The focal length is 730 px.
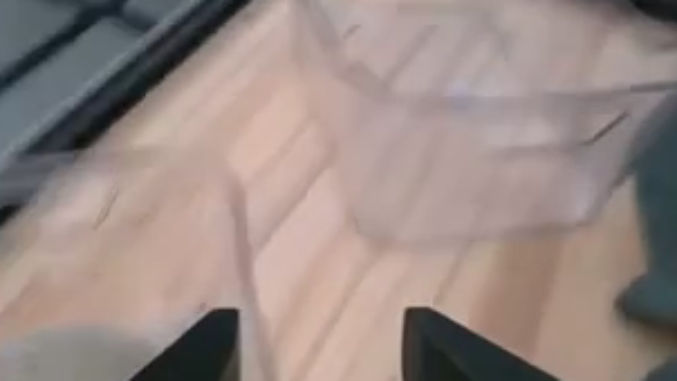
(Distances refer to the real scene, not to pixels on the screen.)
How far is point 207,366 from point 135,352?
10.48 inches

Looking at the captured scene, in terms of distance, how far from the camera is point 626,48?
54.9 centimetres

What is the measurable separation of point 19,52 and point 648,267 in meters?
1.83

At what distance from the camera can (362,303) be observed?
1.217 ft

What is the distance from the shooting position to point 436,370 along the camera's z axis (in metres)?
0.09

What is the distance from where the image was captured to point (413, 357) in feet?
0.33

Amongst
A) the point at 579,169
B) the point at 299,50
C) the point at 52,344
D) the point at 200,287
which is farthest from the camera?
the point at 299,50

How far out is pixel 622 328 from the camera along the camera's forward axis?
1.233 ft

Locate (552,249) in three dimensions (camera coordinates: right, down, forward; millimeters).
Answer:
(115, 33, 408)

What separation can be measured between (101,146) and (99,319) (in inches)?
5.11

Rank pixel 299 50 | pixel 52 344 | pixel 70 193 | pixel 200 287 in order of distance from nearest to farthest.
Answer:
1. pixel 52 344
2. pixel 200 287
3. pixel 70 193
4. pixel 299 50

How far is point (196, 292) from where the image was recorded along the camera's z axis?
0.37 m

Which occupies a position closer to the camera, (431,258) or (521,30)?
(431,258)

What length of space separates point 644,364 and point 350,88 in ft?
0.80

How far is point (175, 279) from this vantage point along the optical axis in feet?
1.22

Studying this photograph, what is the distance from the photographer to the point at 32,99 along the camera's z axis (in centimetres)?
175.3

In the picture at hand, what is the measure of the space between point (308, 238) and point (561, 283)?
13.5cm

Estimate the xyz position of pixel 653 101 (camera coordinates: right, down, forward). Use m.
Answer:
(0.206, -0.058, 0.505)

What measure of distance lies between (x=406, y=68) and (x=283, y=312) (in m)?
0.22

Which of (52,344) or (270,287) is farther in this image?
(270,287)

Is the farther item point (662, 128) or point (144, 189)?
point (662, 128)

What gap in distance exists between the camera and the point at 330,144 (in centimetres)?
45.3

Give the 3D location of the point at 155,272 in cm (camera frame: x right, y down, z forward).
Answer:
(-9.6, 4.3, 37.3)
